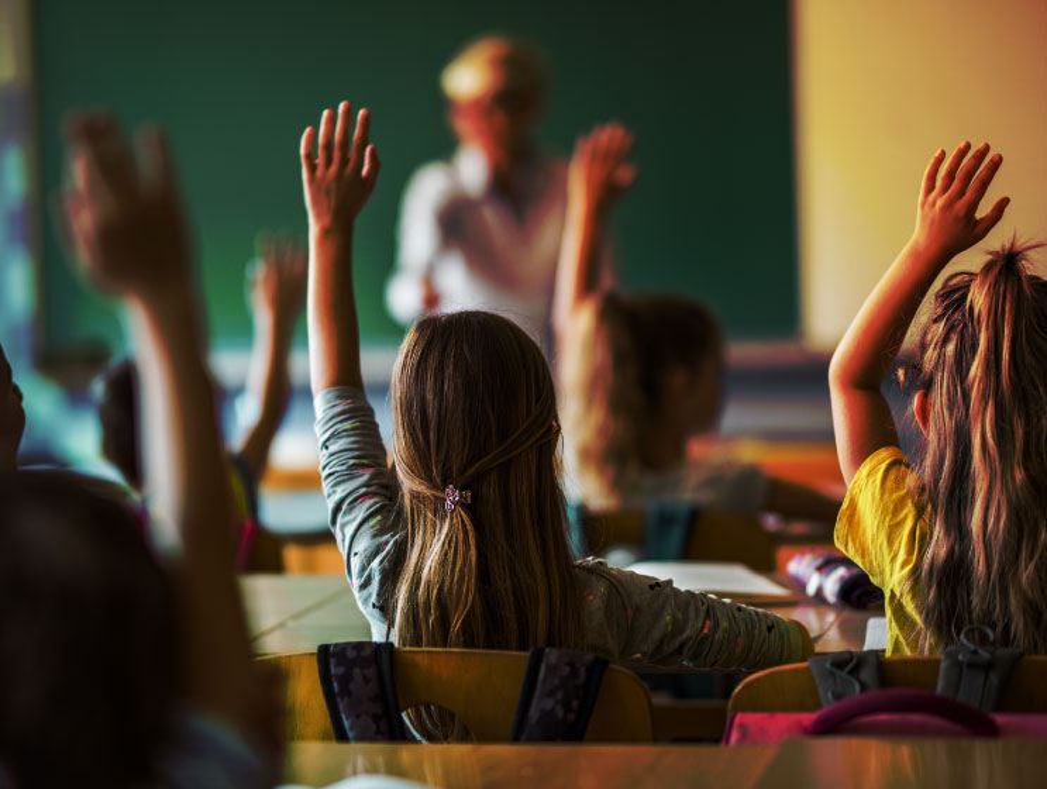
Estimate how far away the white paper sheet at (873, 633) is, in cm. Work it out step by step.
Opposite edges: (876, 616), (876, 650)
Physical span ≈ 3.9 cm
Span in pixels = 650 − 616 = 34 px
Focal length ≈ 2490 px
Distance = focal length × physical span ÷ span in pixels = 2490 × 3.9 ÷ 34 = 285.6 cm
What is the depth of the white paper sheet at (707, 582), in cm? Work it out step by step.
Opposite edges: (624, 568), (774, 581)
Physical span ≈ 18.9 cm
Span in pixels = √((774 − 624)² + (581 − 568)²) = 151 px
Distance = focal length × physical span ÷ span in pixels = 2490 × 18.9 ÷ 151 = 311.7 cm
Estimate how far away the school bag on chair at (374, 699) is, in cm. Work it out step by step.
Opposite edges: (322, 692), (599, 692)
Physical span ≈ 26.3 cm
Span in pixels = 599 − 322 = 277 px
Distance = focal length × physical span ÷ span in pixels = 2490 × 26.3 ÷ 277 = 236.4 cm
